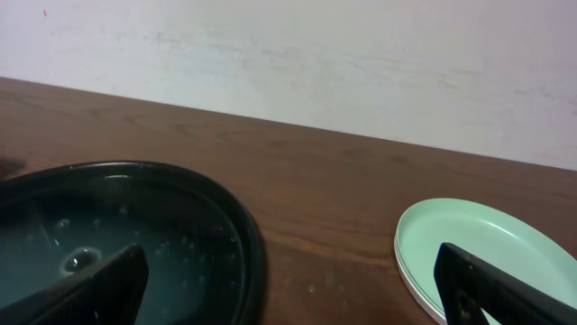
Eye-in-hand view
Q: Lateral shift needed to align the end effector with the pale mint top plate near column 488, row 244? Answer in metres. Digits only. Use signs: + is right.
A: +0.232
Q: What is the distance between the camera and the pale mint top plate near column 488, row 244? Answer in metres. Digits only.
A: 0.335
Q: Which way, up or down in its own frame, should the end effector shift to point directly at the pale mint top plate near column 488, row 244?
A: down
